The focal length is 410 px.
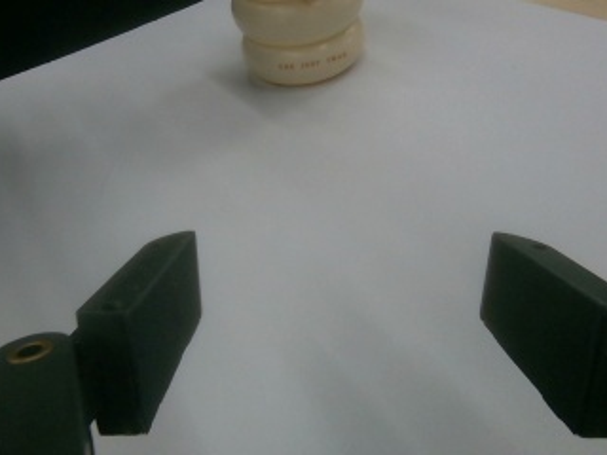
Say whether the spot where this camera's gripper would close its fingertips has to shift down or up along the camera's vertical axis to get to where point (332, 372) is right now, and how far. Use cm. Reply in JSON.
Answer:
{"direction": "down", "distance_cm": 5.5}

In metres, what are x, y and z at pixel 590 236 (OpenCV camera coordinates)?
(0.141, 0.004, 0.201)

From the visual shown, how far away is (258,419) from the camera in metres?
0.167

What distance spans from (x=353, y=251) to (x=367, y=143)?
0.091 meters

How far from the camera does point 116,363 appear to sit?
0.223 feet

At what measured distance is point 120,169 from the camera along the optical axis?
29.2 centimetres

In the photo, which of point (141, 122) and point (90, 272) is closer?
point (90, 272)

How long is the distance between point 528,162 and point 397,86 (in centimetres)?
11.7

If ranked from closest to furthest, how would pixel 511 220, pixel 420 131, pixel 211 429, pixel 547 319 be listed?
pixel 547 319, pixel 211 429, pixel 511 220, pixel 420 131

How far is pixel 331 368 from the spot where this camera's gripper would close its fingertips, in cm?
8.4

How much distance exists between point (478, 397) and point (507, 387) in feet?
0.040

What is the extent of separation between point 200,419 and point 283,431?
0.036m

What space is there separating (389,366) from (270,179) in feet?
0.456

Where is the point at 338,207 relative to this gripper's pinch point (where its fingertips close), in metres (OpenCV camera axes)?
(0.012, -0.018, 0.126)

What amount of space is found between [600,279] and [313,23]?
10.53 inches

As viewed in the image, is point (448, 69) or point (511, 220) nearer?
point (511, 220)

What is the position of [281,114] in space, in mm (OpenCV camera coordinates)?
(-16, -85, 310)

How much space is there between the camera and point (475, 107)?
28.3 centimetres

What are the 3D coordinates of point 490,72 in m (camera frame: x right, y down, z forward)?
(0.140, -0.116, 0.308)

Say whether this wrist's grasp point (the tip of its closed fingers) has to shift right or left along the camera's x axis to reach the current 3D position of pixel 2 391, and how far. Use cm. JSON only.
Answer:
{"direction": "left", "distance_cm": 5.0}

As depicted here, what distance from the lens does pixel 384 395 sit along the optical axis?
16.7cm

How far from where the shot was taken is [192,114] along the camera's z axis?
327 mm

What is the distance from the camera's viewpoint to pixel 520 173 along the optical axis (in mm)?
236

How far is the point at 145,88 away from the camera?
0.364 m

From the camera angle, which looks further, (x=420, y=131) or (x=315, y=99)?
(x=315, y=99)

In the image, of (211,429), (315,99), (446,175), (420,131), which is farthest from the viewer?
(315,99)

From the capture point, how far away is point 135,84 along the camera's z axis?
37.2cm
